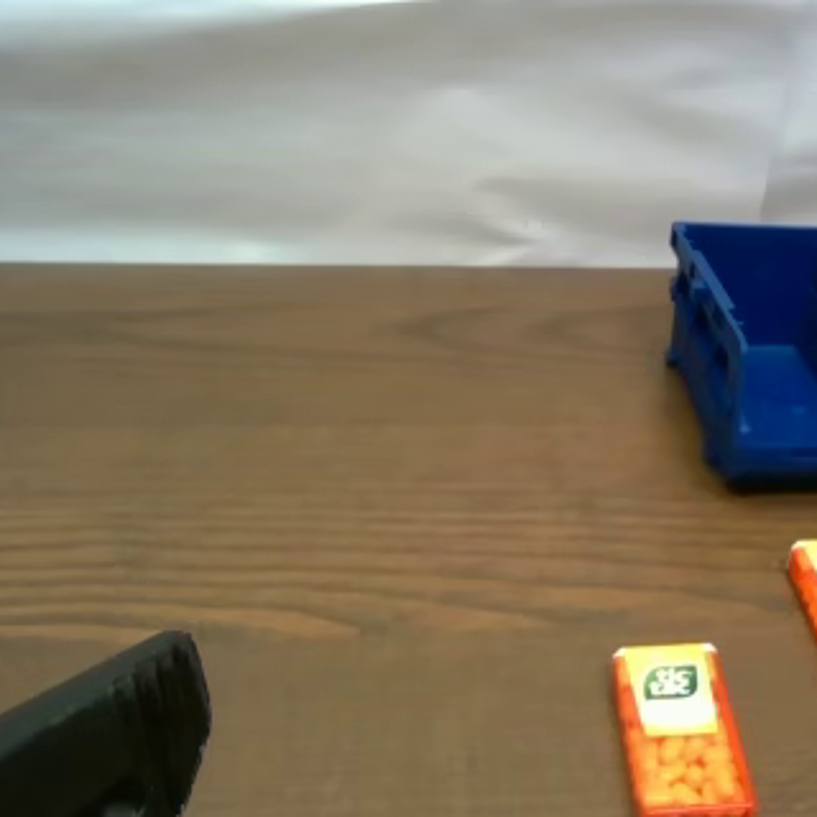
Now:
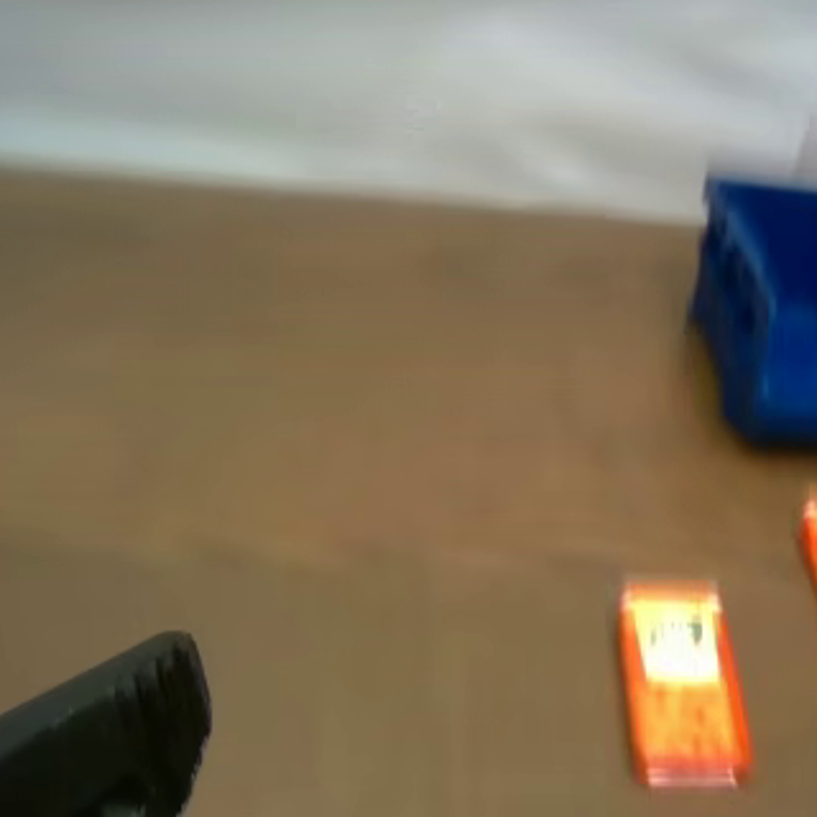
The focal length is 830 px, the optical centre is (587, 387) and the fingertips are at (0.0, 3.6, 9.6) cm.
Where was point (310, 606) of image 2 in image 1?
[302, 682]
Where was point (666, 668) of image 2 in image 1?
[662, 714]
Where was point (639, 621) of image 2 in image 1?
[631, 669]
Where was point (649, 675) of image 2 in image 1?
[646, 723]
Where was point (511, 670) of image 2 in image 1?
[508, 729]
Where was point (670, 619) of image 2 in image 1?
[662, 663]
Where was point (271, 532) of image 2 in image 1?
[260, 611]
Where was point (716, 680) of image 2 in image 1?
[713, 723]
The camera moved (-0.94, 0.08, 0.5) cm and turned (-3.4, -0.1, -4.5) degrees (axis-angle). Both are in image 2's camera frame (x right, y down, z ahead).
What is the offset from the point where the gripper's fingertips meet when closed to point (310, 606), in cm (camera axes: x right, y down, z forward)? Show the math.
Same point in image 1: (302, 682)
Lens distortion: small
With the camera's turn undone = (302, 682) rotated by (3.4, 0.1, 4.5) degrees = (289, 605)
Disparity in x = 289 − 310 = -21 px
Pixels from centre = 289 − 587 = -298 px
Depth = (focal length × move right − pixels from centre × move ahead) ÷ disparity = (830 × (-0.94) − (-298) × 0.5) ÷ (-21) = (-780.2 − (-149)) ÷ (-21) = -631.2 ÷ (-21) = 30.1 cm
Right of the camera = (x − centre x) × depth ÷ focal length = (310 − 587) × 30.1 ÷ 830 = -10.0 cm
Down from the camera = (y − centre y) × depth ÷ focal length = (606 − 387) × 30.1 ÷ 830 = 7.9 cm
Offset = (right, down, depth) − fingertips = (-10.0, 7.9, 30.1) − (0.0, 3.6, 9.6) = (-10.0, 4.3, 20.5) cm
Between the fingers? no
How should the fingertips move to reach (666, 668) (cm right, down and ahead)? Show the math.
Same point in image 1: (662, 714)
Lens distortion: small
With the camera's turn undone = (662, 714) rotated by (3.4, 0.1, 4.5) degrees = (638, 663)
Disparity in x = 638 − 666 = -28 px
Pixels from centre = 638 − 587 = 51 px
Depth = (focal length × move right − pixels from centre × move ahead) ÷ disparity = (830 × (-0.94) − 51 × 0.5) ÷ (-28) = (-780.2 − 25.5) ÷ (-28) = -805.7 ÷ (-28) = 28.8 cm
Right of the camera = (x − centre x) × depth ÷ focal length = (666 − 587) × 28.8 ÷ 830 = 2.7 cm
Down from the camera = (y − centre y) × depth ÷ focal length = (668 − 387) × 28.8 ÷ 830 = 9.8 cm
Offset = (right, down, depth) − fingertips = (2.7, 9.8, 28.8) − (0.0, 3.6, 9.6) = (2.7, 6.2, 19.2) cm
Between the fingers? no
